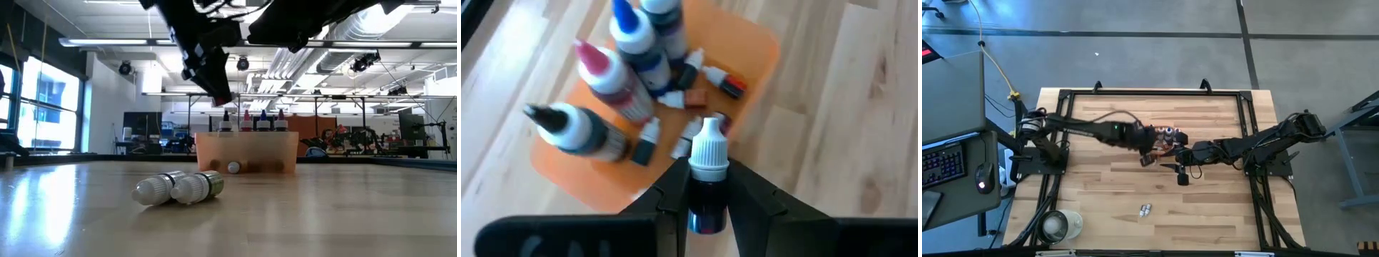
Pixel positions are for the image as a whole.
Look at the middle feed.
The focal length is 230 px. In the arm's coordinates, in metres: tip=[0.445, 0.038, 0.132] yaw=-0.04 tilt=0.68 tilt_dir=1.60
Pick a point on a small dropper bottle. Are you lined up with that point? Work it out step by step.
Small dropper bottle: pixel (707, 168)
Spot straight below the gripper: (712, 170)
Offset right in the picture ≈ -0.003 m
Offset up in the picture ≈ -0.002 m
Picture right, in the arm's axes = (cos(yaw), sin(yaw)) = (cos(-0.04), sin(-0.04)) = (0.999, -0.040)
Picture up, in the arm's axes = (-sin(yaw), cos(yaw)) = (0.040, 0.999)
Move = offset right · picture right + offset up · picture up = -0.003 · (0.999, -0.040) + (-0.002) · (0.040, 0.999) = (-0.003, -0.002) m
Target = tip + move = (0.445, 0.038) + (-0.003, -0.002) = (0.442, 0.036) m
Distance to move = √((-0.003)² + (-0.002)²) = 0.004 m
Lined up (within 0.02 m)? 0.004 < 0.02, so yes
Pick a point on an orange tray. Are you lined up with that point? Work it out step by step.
Orange tray: pixel (753, 53)
Spot straight below the gripper: (712, 170)
Offset right in the picture ≈ 0.052 m
Offset up in the picture ≈ 0.143 m
Picture right, in the arm's axes = (cos(yaw), sin(yaw)) = (cos(-0.04), sin(-0.04)) = (0.999, -0.040)
Picture up, in the arm's axes = (-sin(yaw), cos(yaw)) = (0.040, 0.999)
Move = offset right · picture right + offset up · picture up = 0.052 · (0.999, -0.040) + 0.143 · (0.040, 0.999) = (0.058, 0.141) m
Target = tip + move = (0.445, 0.038) + (0.058, 0.141) = (0.503, 0.179) m
Distance to move = √(0.058² + 0.141²) = 0.152 m
Lined up (within 0.02 m)? 0.152 ≥ 0.02, so no
